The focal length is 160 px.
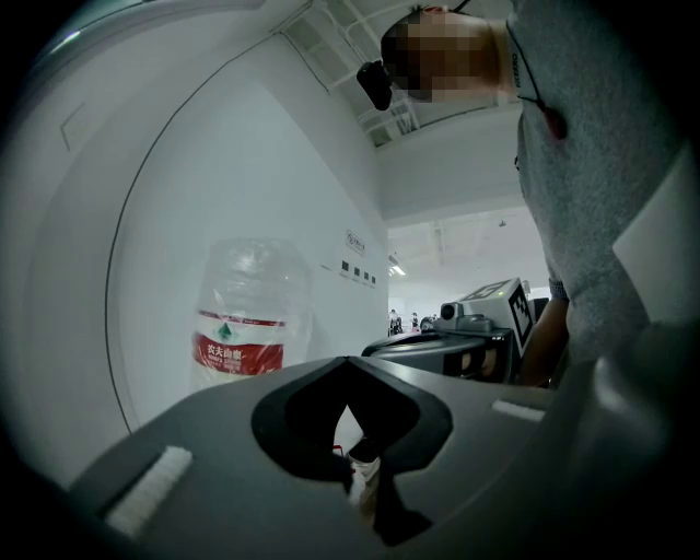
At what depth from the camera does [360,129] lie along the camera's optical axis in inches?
58.67

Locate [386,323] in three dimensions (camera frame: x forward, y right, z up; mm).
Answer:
(1467, 345, -400)

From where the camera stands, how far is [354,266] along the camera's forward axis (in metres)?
1.07

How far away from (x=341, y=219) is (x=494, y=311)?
967 mm

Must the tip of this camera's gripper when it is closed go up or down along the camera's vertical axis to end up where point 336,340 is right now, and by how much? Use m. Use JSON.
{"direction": "down", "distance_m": 0.272}

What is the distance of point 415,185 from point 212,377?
1989mm

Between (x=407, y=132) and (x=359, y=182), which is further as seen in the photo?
(x=407, y=132)

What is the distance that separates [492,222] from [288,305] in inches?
164.91

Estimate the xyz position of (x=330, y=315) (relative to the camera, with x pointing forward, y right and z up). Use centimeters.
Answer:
(82.8, -9.3, -18.3)

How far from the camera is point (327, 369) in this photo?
0.09m

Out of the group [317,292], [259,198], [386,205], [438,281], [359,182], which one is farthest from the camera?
[438,281]

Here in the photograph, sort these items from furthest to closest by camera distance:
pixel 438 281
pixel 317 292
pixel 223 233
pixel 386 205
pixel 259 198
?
pixel 438 281, pixel 386 205, pixel 317 292, pixel 259 198, pixel 223 233

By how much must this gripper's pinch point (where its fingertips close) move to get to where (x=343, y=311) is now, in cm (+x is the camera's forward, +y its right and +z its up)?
(81.6, -3.7, -12.5)

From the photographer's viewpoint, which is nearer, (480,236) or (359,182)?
(359,182)

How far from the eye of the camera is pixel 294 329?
0.33 meters

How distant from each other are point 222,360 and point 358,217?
115.9cm

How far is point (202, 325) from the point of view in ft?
0.77

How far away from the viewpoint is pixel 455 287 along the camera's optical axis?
4.90m

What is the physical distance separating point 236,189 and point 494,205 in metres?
1.86

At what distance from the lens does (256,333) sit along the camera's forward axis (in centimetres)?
25.7

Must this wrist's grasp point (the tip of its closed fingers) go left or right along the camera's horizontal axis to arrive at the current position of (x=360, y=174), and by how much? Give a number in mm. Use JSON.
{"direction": "right", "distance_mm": 91}

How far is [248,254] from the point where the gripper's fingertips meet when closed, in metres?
0.28

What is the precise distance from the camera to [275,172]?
0.58 m

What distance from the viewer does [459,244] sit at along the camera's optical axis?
147.63 inches

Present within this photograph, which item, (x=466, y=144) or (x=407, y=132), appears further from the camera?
(x=407, y=132)

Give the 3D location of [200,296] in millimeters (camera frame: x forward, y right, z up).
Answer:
(257, -289, -34)

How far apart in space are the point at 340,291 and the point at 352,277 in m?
0.16
